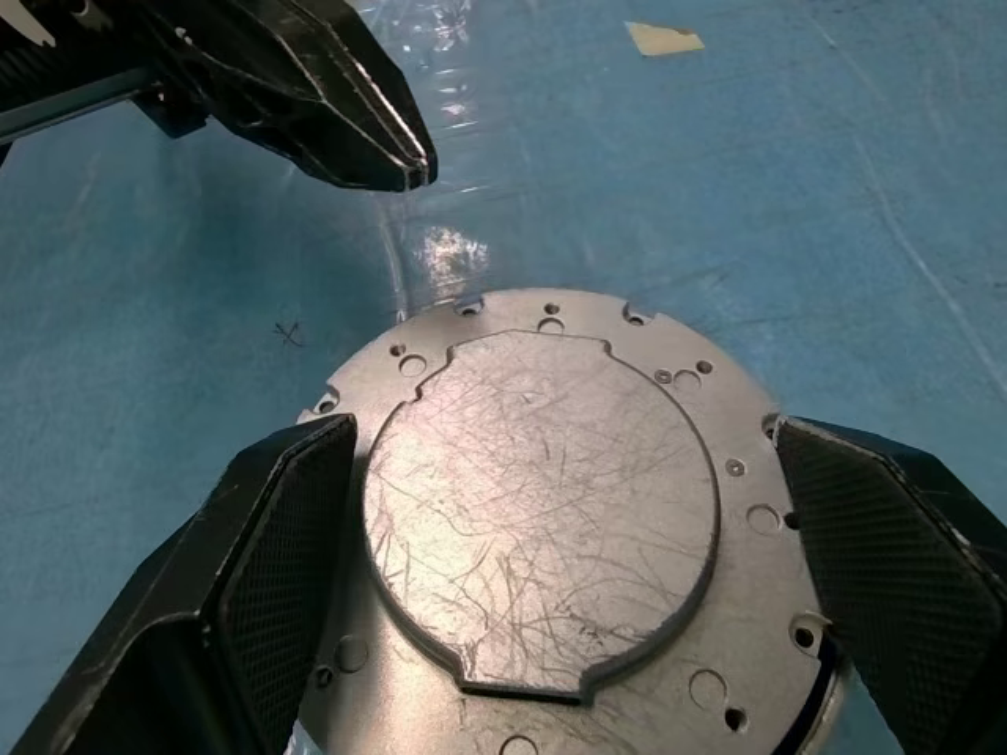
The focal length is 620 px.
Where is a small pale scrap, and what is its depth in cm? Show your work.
Position in the image: (655, 40)
Opposite edges: (633, 38), (703, 46)
Apparent span = sqrt((703 - 633)^2 + (46 - 38)^2) = 70 px
Real span: about 2.8 cm
Depth = focal length * real span / apparent span = 620 * 2.8 / 70 = 24.8 cm
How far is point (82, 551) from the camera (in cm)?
14.7
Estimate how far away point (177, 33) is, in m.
0.112
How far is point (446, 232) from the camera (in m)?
0.198
